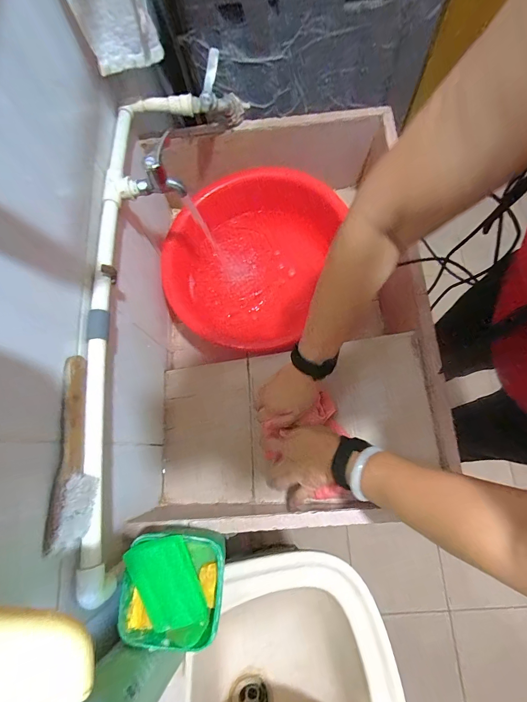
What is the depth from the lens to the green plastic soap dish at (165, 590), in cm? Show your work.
Edge pixels: (171, 529), (171, 650)
True size across the view ~ 14.0 cm
Apparent size = 650 - 529 = 121 px
Focal length ~ 330 px
Distance = focal length * true size / apparent size = 330 * 14.0 / 121 = 38.2 cm
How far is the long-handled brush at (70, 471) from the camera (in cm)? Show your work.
Edge pixels: (84, 357), (60, 554)
True size across the view ~ 21.5 cm
Apparent size = sqrt((84 - 60)**2 + (554 - 357)**2) = 198 px
Distance = focal length * true size / apparent size = 330 * 21.5 / 198 = 35.8 cm
